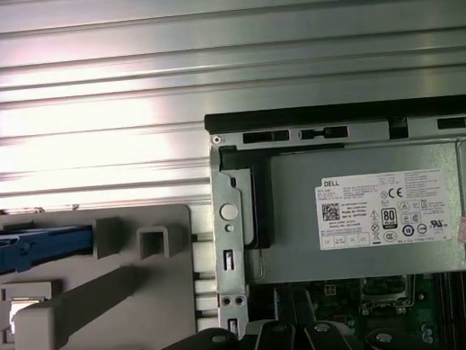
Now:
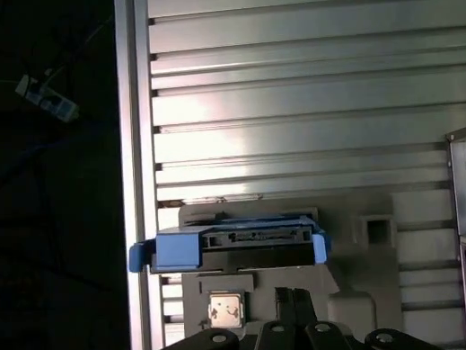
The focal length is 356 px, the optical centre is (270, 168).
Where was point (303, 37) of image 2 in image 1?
[115, 55]
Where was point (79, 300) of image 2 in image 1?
hidden
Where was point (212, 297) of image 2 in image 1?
[13, 304]
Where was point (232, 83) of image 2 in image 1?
[47, 99]
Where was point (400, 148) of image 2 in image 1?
[202, 162]
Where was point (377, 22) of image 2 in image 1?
[185, 39]
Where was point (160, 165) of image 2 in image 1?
out of view
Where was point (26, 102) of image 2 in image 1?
out of view
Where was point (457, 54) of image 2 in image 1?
[259, 70]
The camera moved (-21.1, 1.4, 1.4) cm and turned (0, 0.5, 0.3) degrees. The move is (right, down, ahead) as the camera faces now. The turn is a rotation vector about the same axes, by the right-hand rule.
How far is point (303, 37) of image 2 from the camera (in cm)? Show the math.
Match in image 1: (115, 55)
Lens distortion: small
With the camera's turn undone = (115, 55) rotated by (0, -0.5, -0.3) degrees = (111, 55)
Shift in x = 111 - 303 = -192 px
Pixels from centre = 111 - 270 = -159 px
Depth = (focal length * move right - pixels from centre * move ahead) / shift = (356 * (-21.1) - (-159) * 1.4) / (-192) = (-7511.6 - (-222.6)) / (-192) = -7289 / (-192) = 38.0 cm
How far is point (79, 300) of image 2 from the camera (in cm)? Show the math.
Match in image 1: hidden, so can't triangulate
Estimated depth ≈ 121.1 cm
